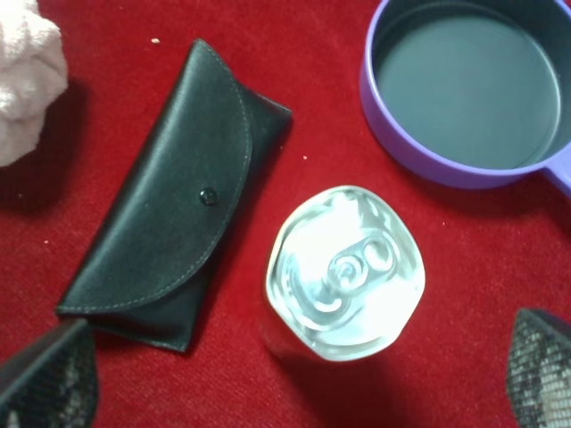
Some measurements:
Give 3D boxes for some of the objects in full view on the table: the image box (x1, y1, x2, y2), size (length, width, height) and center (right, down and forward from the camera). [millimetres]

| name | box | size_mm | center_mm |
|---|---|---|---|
| black leather glasses case | [57, 40, 291, 351] | [165, 65, 40] | [-55, -8, 314] |

